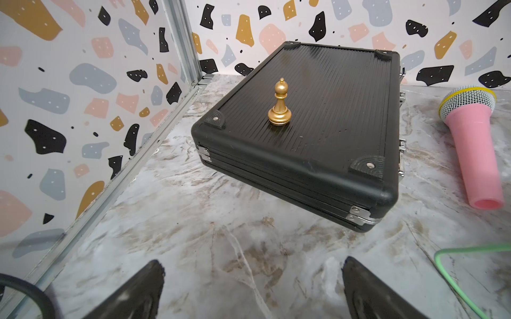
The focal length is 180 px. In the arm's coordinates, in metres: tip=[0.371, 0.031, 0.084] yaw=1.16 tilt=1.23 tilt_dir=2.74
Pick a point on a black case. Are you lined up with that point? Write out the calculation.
Black case: at (304, 161)
Where the gripper would land if it went straight down: (256, 296)
Error right in the image: about 0.046 m
Error up in the image: about 0.083 m
Image right, in the arm's axes = (cos(yaw), sin(yaw)) = (cos(1.16), sin(1.16)) = (0.399, 0.917)
Image up, in the arm's axes = (-sin(yaw), cos(yaw)) = (-0.917, 0.399)
Move = error right * image right + error up * image up = 0.046 * (0.399, 0.917) + 0.083 * (-0.917, 0.399) = (-0.058, 0.075) m
Goal = tip + move = (0.371, 0.031) + (-0.058, 0.075) = (0.313, 0.106) m
Distance to move = sqrt((-0.058)^2 + 0.075^2) = 0.095 m
Lined up (within 0.02 m)? 0.095 >= 0.02, so no
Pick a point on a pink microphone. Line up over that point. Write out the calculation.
Pink microphone: at (465, 104)
Where the gripper would land if it went straight down: (256, 296)
Error right in the image: about 0.274 m
Error up in the image: about 0.183 m
Image right, in the arm's axes = (cos(yaw), sin(yaw)) = (cos(1.16), sin(1.16)) = (0.399, 0.917)
Image up, in the arm's axes = (-sin(yaw), cos(yaw)) = (-0.917, 0.399)
Move = error right * image right + error up * image up = 0.274 * (0.399, 0.917) + 0.183 * (-0.917, 0.399) = (-0.058, 0.324) m
Goal = tip + move = (0.371, 0.031) + (-0.058, 0.324) = (0.313, 0.355) m
Distance to move = sqrt((-0.058)^2 + 0.324^2) = 0.329 m
Lined up before the move (within 0.02 m)? 0.329 >= 0.02, so no
